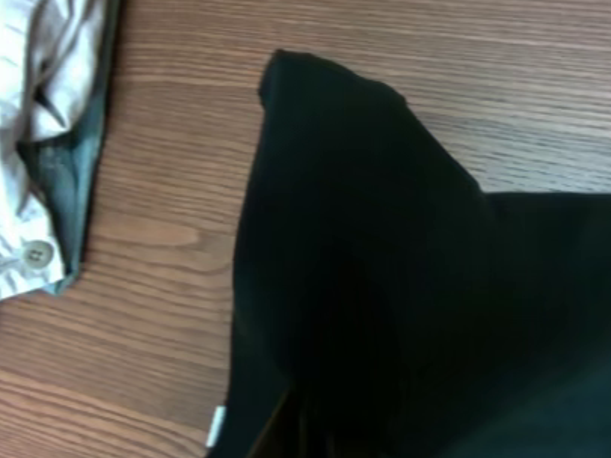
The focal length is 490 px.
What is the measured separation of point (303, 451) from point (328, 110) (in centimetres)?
21.8

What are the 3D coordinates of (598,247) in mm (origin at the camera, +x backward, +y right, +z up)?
(-237, 145, -9)

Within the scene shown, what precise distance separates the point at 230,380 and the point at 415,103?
0.635 feet

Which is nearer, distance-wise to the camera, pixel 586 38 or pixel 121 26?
pixel 586 38

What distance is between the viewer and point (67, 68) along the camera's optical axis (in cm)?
26.1

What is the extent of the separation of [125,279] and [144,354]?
4.9cm

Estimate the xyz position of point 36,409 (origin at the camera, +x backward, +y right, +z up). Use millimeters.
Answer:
(-330, -181, -122)

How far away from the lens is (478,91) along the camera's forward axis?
0.264 meters

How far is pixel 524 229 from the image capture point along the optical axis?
0.249 metres

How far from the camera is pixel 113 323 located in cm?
31.6

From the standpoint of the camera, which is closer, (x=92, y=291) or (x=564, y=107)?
(x=564, y=107)

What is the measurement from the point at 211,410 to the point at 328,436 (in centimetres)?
24.8

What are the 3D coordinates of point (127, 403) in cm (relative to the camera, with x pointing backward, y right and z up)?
(-31.3, -11.4, -11.2)

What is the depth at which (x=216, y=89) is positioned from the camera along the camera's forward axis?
11.85 inches

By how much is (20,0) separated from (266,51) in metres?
0.125

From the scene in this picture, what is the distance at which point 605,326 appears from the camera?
9.31 inches

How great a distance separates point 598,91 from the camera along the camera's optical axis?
0.249m

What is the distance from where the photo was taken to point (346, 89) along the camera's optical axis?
0.275m

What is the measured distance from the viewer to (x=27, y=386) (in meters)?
0.332

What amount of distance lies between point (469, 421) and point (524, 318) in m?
0.061
